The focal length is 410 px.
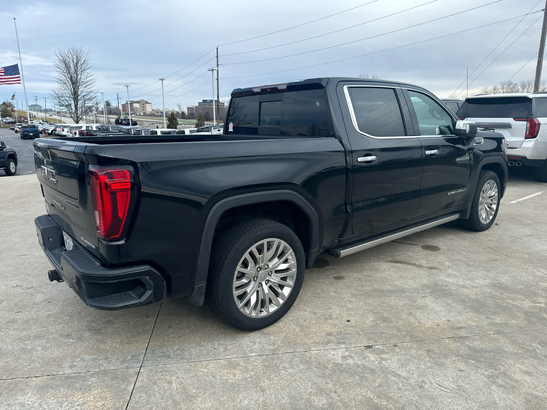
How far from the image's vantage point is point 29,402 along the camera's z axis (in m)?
2.36

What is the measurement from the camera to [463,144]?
15.7 feet

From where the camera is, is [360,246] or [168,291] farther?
[360,246]

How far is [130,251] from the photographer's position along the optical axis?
2.43 meters

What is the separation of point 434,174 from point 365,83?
1.29m

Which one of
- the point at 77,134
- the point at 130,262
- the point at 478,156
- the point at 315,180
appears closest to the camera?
the point at 130,262

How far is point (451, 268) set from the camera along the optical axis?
4.40 meters

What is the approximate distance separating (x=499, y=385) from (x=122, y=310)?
2.86m

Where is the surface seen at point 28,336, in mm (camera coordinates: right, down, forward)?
(-1822, 979, 3062)

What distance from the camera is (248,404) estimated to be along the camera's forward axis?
235 cm

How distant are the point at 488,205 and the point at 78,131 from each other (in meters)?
26.5

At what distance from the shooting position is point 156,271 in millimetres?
2547

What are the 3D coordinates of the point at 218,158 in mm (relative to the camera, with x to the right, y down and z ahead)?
(-363, -307, 2709)

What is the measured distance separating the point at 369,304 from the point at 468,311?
808mm

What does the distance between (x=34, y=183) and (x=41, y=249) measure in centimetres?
620

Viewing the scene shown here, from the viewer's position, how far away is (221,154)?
272 centimetres

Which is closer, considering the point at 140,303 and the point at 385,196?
the point at 140,303

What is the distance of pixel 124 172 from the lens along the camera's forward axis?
7.72ft

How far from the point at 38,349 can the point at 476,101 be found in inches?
379

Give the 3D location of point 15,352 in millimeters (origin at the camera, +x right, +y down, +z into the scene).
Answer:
(-1782, 1023, 2854)

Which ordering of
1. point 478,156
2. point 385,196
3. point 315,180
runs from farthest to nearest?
point 478,156, point 385,196, point 315,180

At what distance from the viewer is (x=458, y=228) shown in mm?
5855

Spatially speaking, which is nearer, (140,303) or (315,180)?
(140,303)
